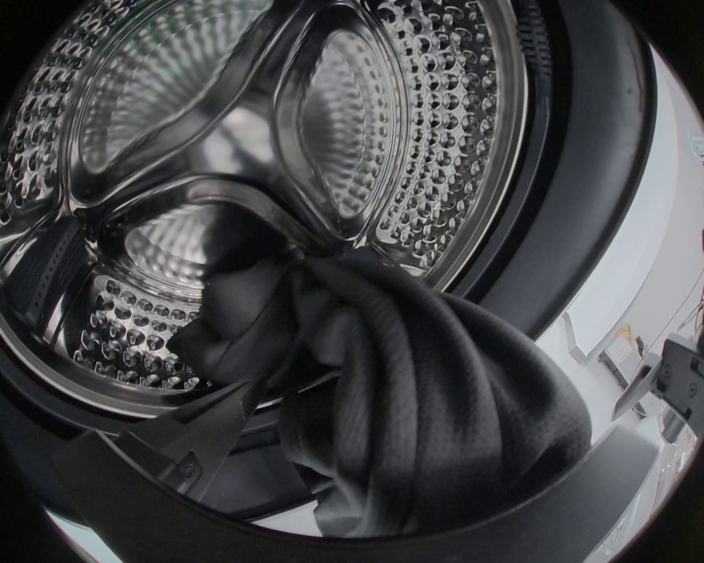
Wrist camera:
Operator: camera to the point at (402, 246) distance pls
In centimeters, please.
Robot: 31.5 cm
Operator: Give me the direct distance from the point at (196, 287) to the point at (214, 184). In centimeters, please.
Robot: 17.3 cm
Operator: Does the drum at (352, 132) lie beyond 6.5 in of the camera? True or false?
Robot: true
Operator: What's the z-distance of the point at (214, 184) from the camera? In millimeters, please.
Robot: 177 mm
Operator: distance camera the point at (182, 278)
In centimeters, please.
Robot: 23.5 cm
